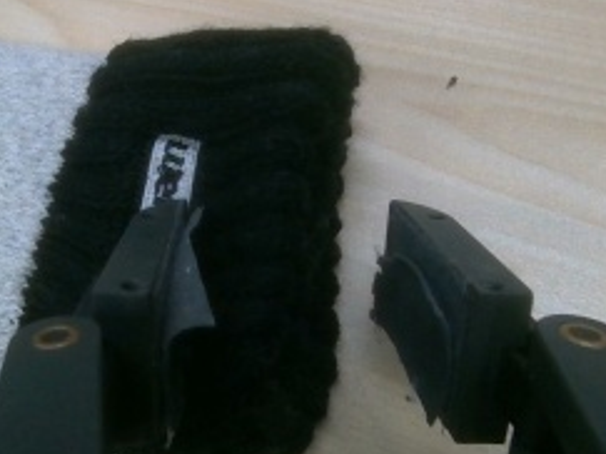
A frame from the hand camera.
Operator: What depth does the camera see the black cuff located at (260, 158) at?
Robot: Roughly 0.126 m.
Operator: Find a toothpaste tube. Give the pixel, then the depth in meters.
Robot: I don't see the toothpaste tube anywhere in the frame.
